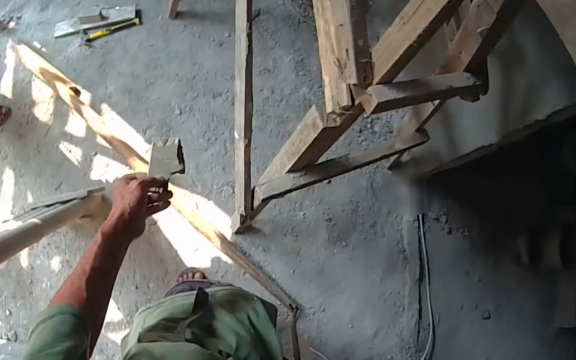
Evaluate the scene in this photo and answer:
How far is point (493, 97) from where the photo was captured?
936 millimetres

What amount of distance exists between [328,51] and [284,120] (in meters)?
0.80

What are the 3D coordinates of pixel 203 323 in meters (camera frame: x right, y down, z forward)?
(-0.132, 0.229, 0.506)

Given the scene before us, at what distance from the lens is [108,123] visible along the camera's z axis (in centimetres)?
134.6

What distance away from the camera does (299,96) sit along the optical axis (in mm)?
1585

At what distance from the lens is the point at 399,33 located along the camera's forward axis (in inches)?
21.48

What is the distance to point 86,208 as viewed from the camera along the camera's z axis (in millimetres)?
1012

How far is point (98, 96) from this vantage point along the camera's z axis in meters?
1.39

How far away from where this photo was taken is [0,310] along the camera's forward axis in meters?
1.02

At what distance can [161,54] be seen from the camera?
149.7 centimetres

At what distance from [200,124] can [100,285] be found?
112.3 cm

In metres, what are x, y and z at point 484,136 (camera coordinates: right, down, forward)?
(0.673, -0.169, 1.026)

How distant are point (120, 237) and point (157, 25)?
1.44 meters

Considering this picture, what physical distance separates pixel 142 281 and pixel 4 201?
0.77 meters

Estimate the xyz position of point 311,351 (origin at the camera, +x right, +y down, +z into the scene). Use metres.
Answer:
(0.126, 0.722, 1.350)

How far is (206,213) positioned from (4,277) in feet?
3.16

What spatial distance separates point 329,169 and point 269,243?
0.57 meters

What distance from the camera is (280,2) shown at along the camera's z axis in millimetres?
1693
